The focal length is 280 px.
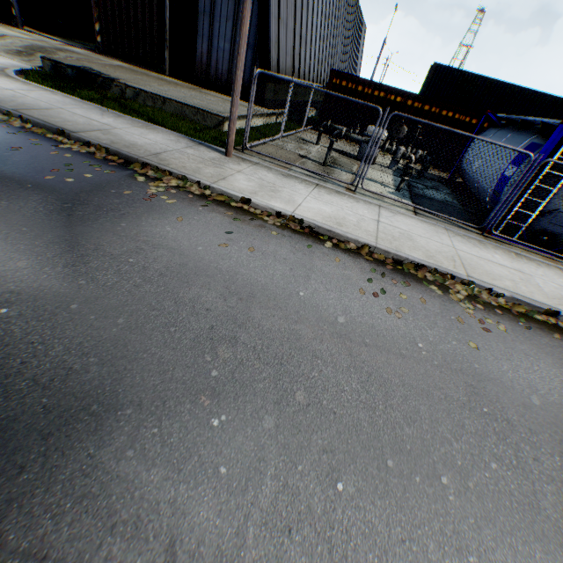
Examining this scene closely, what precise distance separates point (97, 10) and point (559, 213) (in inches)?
916

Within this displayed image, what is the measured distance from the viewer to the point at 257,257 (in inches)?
184

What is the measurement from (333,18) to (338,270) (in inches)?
1226

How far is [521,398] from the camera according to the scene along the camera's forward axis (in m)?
3.55

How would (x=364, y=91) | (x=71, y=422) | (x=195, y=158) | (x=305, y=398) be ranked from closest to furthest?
(x=71, y=422) < (x=305, y=398) < (x=195, y=158) < (x=364, y=91)

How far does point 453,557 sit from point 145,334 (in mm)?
3215

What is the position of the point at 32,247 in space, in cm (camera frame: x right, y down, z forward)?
(-319, -43, 360)

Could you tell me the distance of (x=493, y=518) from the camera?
93.0 inches

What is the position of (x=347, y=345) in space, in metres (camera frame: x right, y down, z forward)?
(0.84, 0.81, 3.56)

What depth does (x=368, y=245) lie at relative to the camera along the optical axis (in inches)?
226

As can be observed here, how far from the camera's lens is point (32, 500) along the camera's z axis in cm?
180

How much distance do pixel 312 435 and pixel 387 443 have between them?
0.74 metres

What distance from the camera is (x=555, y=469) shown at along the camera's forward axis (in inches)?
113

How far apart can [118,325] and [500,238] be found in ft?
32.0

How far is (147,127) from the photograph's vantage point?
8625mm

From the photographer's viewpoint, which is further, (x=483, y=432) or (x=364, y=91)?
(x=364, y=91)

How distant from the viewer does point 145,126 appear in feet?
28.4

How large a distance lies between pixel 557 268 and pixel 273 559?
9.26 metres

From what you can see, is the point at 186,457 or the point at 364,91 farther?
the point at 364,91

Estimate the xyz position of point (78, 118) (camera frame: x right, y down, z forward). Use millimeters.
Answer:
(-5532, -4452, 7680)

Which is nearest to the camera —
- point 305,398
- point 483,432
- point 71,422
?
point 71,422

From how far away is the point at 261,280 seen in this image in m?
4.21

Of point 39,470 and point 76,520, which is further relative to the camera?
point 39,470
